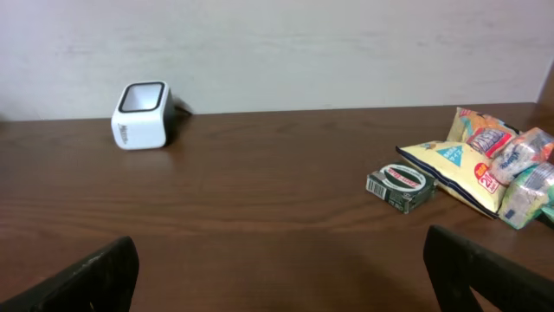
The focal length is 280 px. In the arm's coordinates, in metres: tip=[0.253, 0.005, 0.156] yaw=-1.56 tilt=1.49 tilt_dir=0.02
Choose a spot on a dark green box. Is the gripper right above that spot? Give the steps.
Dark green box: at (399, 185)
Spot straight below the gripper: below the picture
Gap right in the picture ~ 0.147 m
Gap up in the picture ~ 0.221 m
Picture right, in the arm's axes = (cos(yaw), sin(yaw)) = (cos(-1.56), sin(-1.56)) = (0.011, -1.000)
Picture up, in the arm's axes = (-sin(yaw), cos(yaw)) = (1.000, 0.011)
Move = gap right * picture right + gap up * picture up = 0.147 * (0.011, -1.000) + 0.221 * (1.000, 0.011) = (0.223, -0.145) m
Target = tip + move = (0.253, 0.005) + (0.223, -0.145) = (0.476, -0.140) m
Length of the move = sqrt(0.223**2 + (-0.145)**2) = 0.266 m
Lined up (within 0.02 m)? 0.266 >= 0.02, so no
